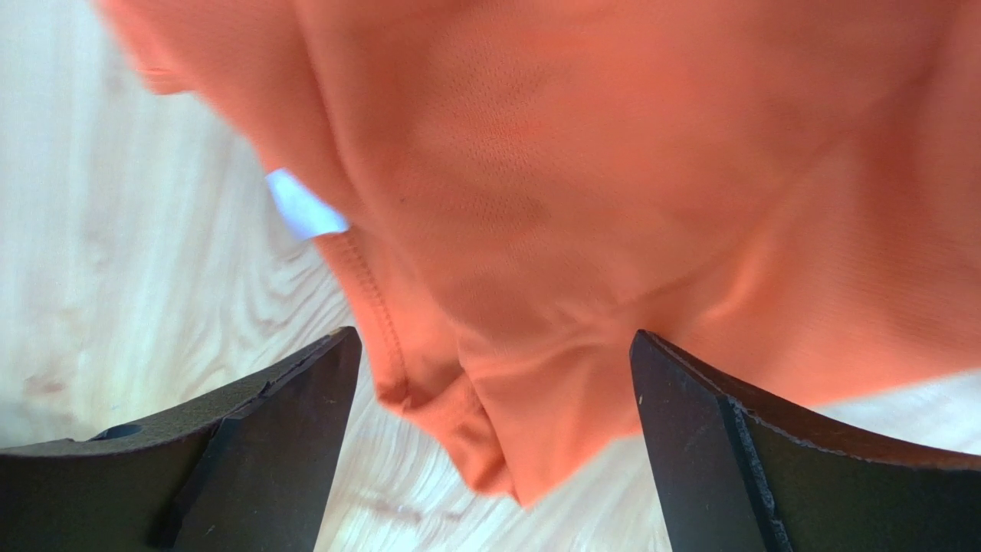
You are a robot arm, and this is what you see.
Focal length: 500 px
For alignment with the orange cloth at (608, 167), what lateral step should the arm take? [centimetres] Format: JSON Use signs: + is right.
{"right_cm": 3.2}
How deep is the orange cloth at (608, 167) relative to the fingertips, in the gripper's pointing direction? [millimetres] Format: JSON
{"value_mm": 36}
